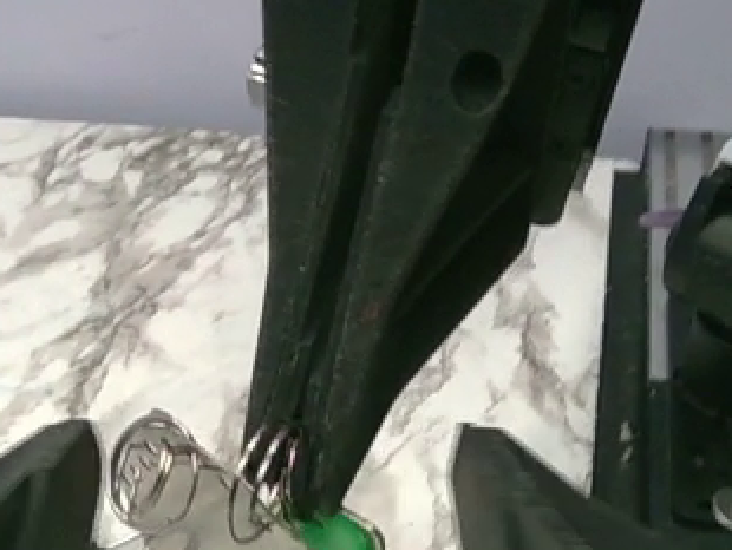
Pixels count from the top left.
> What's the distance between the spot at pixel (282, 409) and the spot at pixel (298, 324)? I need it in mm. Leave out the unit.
16
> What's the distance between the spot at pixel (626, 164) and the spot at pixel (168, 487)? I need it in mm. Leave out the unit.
681
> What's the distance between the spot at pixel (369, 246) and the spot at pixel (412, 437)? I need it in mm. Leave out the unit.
404
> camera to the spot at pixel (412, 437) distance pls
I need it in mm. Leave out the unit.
547
